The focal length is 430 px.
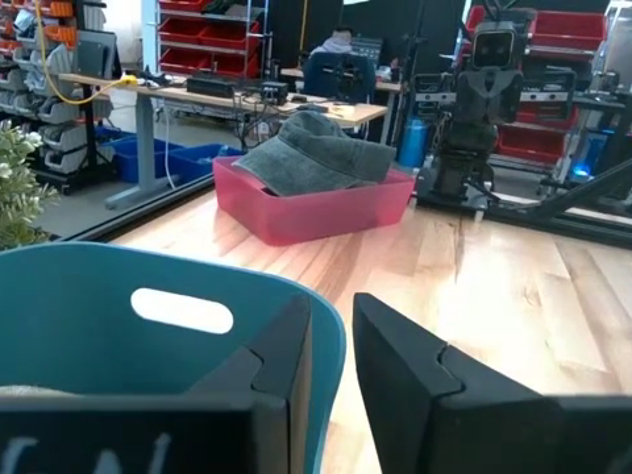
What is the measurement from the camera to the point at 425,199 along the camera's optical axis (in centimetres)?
72.8

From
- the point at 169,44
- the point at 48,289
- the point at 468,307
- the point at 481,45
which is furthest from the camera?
the point at 169,44

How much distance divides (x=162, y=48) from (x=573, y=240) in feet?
16.63

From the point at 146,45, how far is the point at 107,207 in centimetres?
278.6

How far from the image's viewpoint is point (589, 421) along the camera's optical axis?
0.118 feet

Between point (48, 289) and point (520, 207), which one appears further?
point (520, 207)

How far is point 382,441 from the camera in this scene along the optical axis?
0.08 m

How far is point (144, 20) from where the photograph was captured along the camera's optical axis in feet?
15.02

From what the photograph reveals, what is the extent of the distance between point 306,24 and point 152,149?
7.898 ft

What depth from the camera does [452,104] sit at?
56.0cm

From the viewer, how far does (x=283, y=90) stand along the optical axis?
7.176 ft

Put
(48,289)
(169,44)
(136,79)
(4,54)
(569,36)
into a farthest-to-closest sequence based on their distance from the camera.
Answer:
(169,44) → (569,36) → (4,54) → (136,79) → (48,289)

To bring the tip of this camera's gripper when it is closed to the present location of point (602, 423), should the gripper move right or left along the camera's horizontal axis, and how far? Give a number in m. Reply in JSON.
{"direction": "right", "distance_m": 0.019}

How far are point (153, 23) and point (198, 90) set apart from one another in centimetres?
291.0

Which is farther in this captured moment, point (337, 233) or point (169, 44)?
point (169, 44)

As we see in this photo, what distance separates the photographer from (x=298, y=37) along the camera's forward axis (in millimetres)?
4460

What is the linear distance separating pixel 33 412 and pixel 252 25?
16.633ft

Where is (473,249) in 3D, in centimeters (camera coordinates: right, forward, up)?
(21.6, 59.7, -1.7)

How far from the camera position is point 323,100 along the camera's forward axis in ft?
8.17

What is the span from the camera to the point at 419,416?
65mm

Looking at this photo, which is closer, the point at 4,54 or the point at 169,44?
the point at 4,54

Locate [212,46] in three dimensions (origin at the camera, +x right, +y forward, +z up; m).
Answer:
(-1.141, 4.640, 2.095)

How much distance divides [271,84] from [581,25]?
359.7 centimetres

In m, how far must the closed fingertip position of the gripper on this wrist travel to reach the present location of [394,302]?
0.35

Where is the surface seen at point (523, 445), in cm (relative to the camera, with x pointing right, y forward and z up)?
(2.0, 4.1, -2.0)

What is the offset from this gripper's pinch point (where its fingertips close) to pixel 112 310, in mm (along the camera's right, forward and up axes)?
(-123, 131, -22)

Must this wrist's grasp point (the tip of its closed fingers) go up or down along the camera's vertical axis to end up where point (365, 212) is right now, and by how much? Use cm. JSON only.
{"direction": "up", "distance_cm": 5.4}
